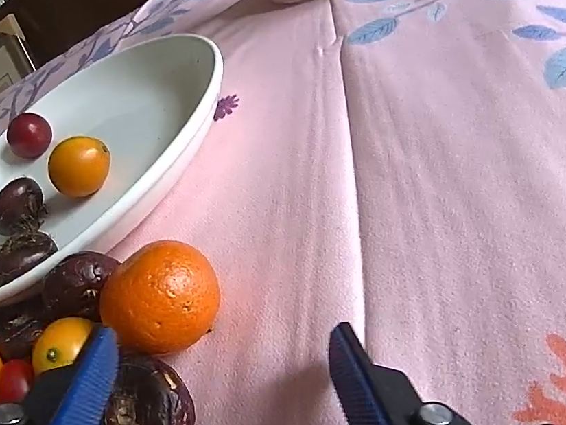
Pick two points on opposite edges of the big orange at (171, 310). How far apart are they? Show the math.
Real size ~ 3.8 cm
Edge pixels: (128, 258), (197, 341)
Apparent size = sqrt((197 - 128)**2 + (341 - 258)**2) = 108 px
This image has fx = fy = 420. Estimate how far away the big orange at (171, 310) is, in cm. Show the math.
Depth = focal length * real size / apparent size = 420 * 3.8 / 108 = 14.8 cm
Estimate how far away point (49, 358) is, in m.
0.140
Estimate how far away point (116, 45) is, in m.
0.463
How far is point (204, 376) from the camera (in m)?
0.149
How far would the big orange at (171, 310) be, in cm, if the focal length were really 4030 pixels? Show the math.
Depth = focal length * real size / apparent size = 4030 * 3.8 / 108 = 141.8 cm
